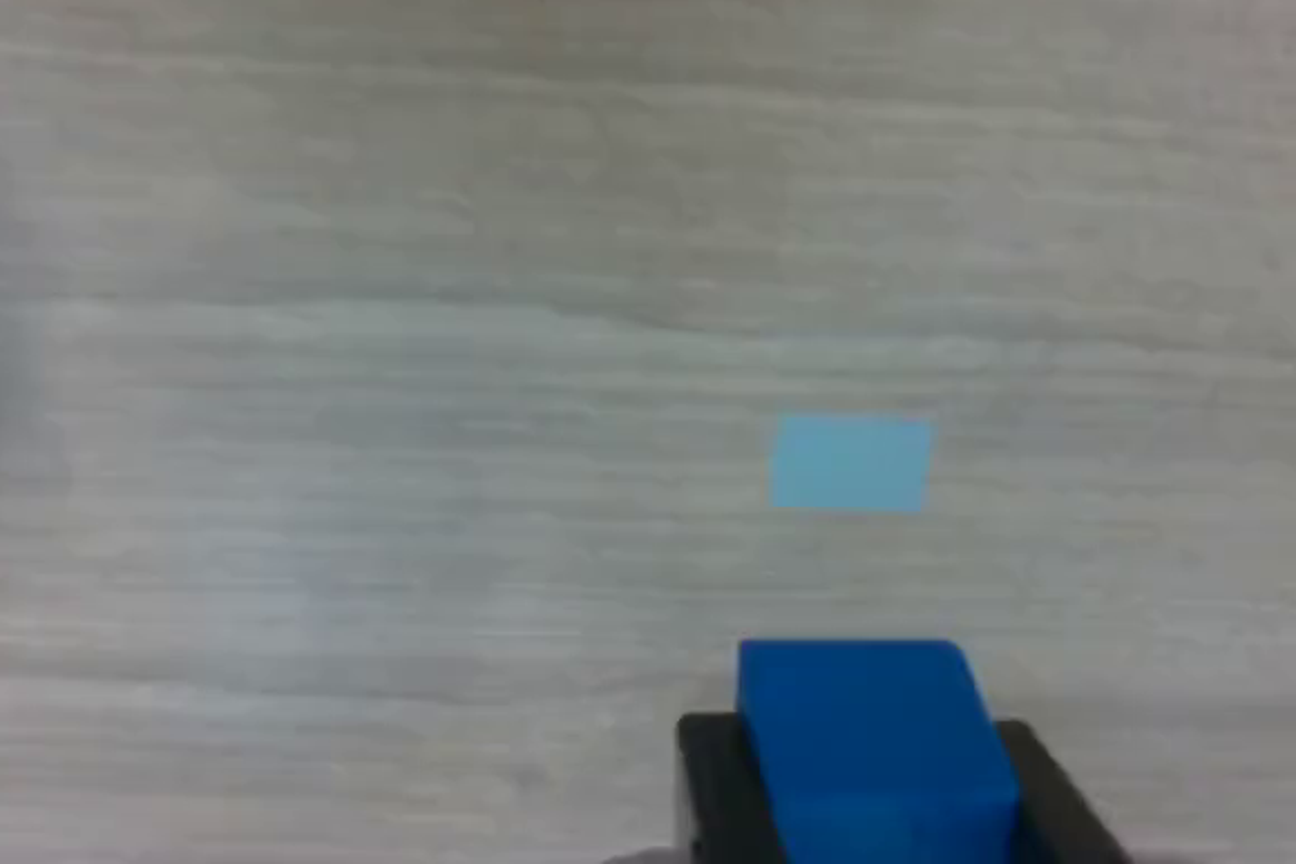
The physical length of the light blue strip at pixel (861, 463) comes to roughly 0.027 m.
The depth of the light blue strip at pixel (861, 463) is 0.242 m.
